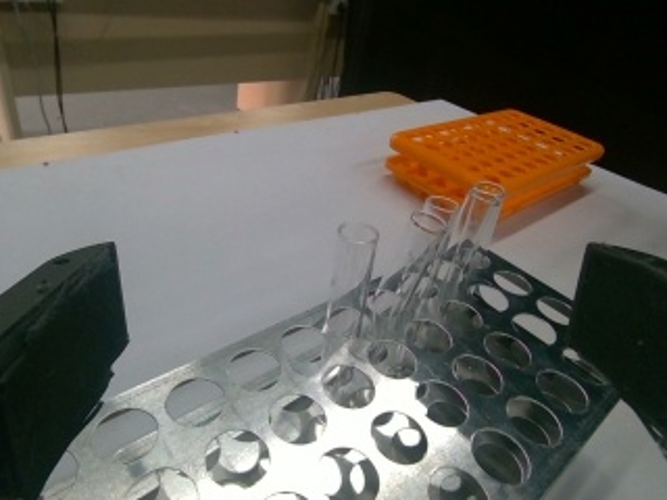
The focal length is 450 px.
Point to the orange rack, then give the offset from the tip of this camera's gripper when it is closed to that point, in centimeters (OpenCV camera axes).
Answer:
[497, 151], offset (16.0, -10.6, 34.8)

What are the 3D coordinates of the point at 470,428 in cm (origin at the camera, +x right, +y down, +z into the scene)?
(4.7, 6.1, 15.9)

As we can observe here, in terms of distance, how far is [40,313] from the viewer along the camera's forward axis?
0.06 m

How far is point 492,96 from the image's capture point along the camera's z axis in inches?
53.11

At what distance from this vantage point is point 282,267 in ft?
1.07

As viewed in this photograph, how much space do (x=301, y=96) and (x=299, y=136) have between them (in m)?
1.57

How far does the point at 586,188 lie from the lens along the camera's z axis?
1.821 ft

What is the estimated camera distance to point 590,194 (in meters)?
0.54

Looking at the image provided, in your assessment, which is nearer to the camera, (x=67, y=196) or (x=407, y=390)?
(x=407, y=390)

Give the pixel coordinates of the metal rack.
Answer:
(399,415)

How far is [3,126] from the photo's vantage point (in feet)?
4.91

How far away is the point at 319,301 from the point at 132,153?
0.25 meters

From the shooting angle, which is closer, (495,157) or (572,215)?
(495,157)

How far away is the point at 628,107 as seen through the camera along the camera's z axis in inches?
42.53

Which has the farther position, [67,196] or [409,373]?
[67,196]

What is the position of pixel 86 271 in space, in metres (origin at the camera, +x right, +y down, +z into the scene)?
(-0.042, 0.004, 0.074)

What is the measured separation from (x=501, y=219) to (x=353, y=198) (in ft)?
0.48

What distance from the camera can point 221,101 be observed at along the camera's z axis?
97.32 inches

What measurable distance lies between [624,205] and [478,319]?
42.7 centimetres
